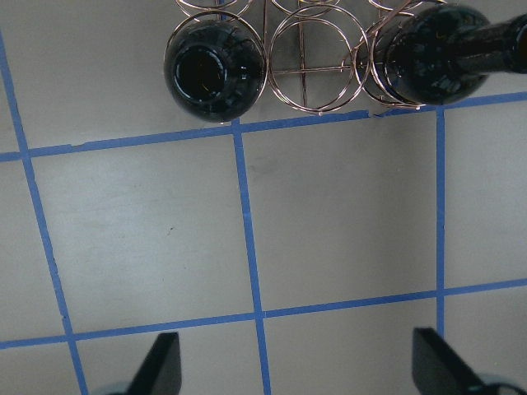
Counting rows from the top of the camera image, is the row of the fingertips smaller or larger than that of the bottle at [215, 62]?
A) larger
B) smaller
A) larger
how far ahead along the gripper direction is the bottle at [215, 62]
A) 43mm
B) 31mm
B) 31mm
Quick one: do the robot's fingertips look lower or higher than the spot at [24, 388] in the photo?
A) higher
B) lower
A) higher
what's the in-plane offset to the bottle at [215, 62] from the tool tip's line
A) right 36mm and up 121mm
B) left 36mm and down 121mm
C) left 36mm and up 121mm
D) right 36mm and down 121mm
C) left 36mm and up 121mm
